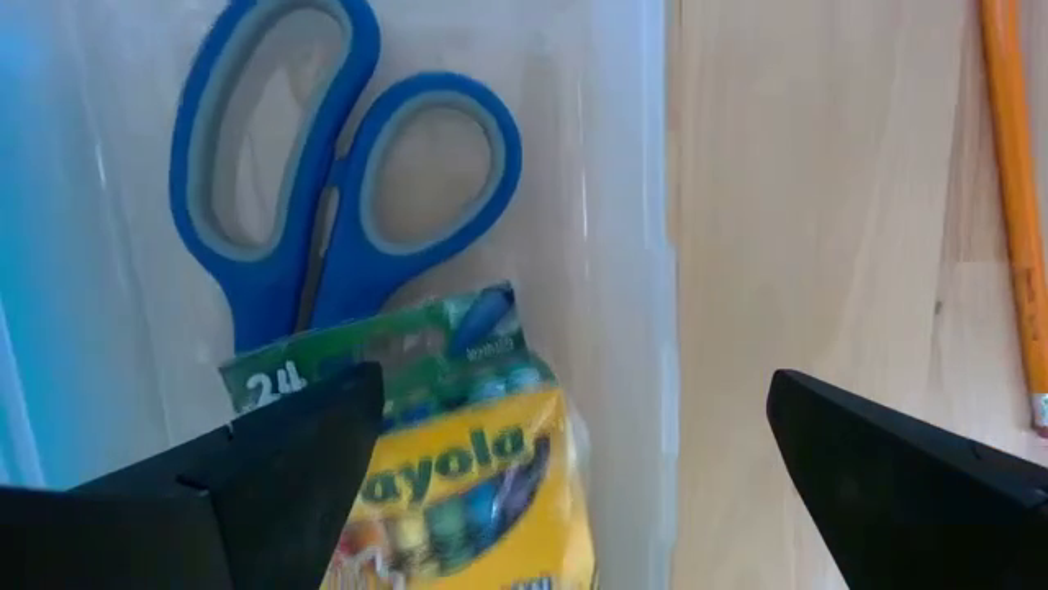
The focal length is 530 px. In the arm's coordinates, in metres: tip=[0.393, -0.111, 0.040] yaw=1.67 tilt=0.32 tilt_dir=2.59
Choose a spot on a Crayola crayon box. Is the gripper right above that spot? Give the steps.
Crayola crayon box: at (467, 517)
Where the gripper would land: (566, 382)
Error right in the image ~ -0.022 m
Error up in the image ~ -0.029 m
Image right, in the arm's axes = (cos(yaw), sin(yaw)) = (cos(1.67), sin(1.67)) = (-0.099, 0.995)
Image up, in the arm's axes = (-sin(yaw), cos(yaw)) = (-0.995, -0.099)
Move = error right * image right + error up * image up = -0.022 * (-0.099, 0.995) + (-0.029) * (-0.995, -0.099) = (0.031, -0.019) m
New position = tip + move = (0.393, -0.111) + (0.031, -0.019) = (0.424, -0.130) m
Length of the move = sqrt(0.031**2 + (-0.019)**2) = 0.036 m
Lined up (within 0.02 m)? 0.036 >= 0.02, so no
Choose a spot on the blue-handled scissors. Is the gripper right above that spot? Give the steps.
Blue-handled scissors: at (372, 263)
Where the gripper would land: (566, 382)
Error right in the image ~ -0.043 m
Error up in the image ~ 0.025 m
Image right, in the arm's axes = (cos(yaw), sin(yaw)) = (cos(1.67), sin(1.67)) = (-0.099, 0.995)
Image up, in the arm's axes = (-sin(yaw), cos(yaw)) = (-0.995, -0.099)
Move = error right * image right + error up * image up = -0.043 * (-0.099, 0.995) + 0.025 * (-0.995, -0.099) = (-0.021, -0.045) m
New position = tip + move = (0.393, -0.111) + (-0.021, -0.045) = (0.372, -0.156) m
Length of the move = sqrt((-0.021)**2 + (-0.045)**2) = 0.050 m
Lined up (within 0.02 m)? 0.050 >= 0.02, so no
